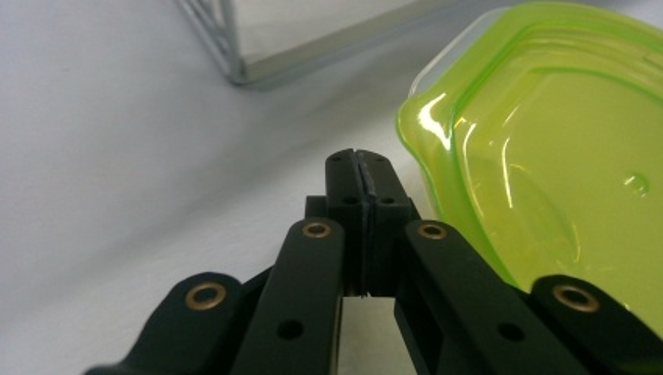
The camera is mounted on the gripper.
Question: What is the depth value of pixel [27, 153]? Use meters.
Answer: About 0.116 m.

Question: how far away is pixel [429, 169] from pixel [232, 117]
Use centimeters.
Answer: About 7.8 cm.

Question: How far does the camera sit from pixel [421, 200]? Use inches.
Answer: About 4.6 in.

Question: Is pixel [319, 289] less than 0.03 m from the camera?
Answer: Nope.

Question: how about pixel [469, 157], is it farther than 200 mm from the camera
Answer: Nope.

